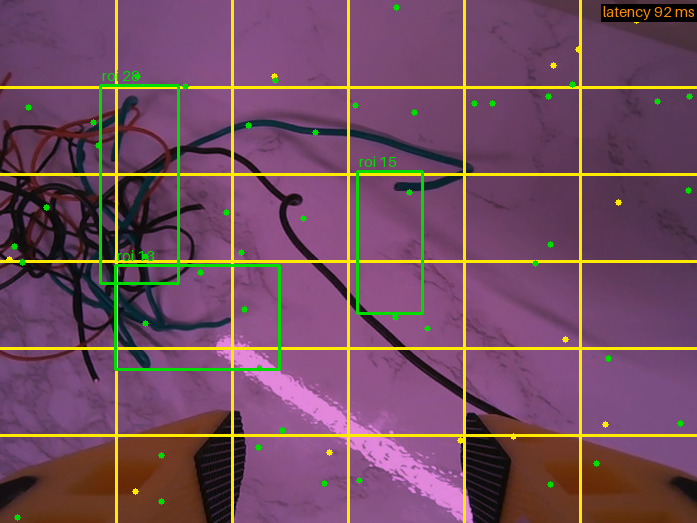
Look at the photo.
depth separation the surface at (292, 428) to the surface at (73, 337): 41 millimetres.
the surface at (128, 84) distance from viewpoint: 235 millimetres.
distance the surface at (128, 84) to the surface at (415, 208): 171 millimetres.
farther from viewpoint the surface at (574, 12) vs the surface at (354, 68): The surface at (354, 68).
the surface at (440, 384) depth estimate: 188 millimetres.
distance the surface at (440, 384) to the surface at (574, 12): 157 millimetres.
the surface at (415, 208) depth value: 190 millimetres.
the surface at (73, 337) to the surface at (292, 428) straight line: 143 millimetres.
